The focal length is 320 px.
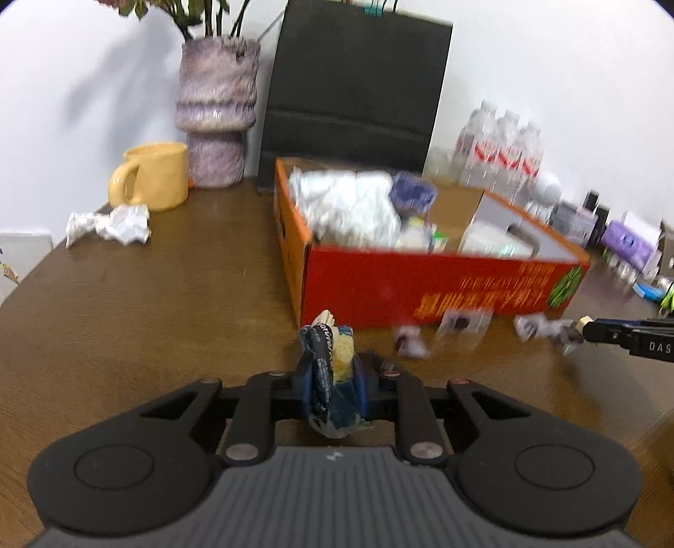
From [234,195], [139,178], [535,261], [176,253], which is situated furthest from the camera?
[234,195]

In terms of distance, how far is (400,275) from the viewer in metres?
0.206

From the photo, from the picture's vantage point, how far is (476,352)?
0.759 feet

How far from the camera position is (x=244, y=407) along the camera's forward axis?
77 millimetres

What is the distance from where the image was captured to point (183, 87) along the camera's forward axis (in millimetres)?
359

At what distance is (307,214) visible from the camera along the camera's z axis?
217mm

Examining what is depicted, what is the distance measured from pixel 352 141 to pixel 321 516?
47.4 centimetres

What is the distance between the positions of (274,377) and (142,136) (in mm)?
611

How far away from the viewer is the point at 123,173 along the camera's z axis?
0.970 feet

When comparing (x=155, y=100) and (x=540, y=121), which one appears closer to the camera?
(x=155, y=100)

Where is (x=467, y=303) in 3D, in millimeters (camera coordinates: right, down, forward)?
(109, 17, 243)

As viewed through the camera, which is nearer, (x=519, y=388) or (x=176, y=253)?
(x=519, y=388)

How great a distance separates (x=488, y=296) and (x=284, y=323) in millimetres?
170

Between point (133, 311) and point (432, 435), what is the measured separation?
0.755 feet

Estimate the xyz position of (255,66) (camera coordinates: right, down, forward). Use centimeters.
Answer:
(-12.2, -32.9, 38.7)

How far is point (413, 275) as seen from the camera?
20.9 centimetres

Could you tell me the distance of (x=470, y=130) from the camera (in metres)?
0.519
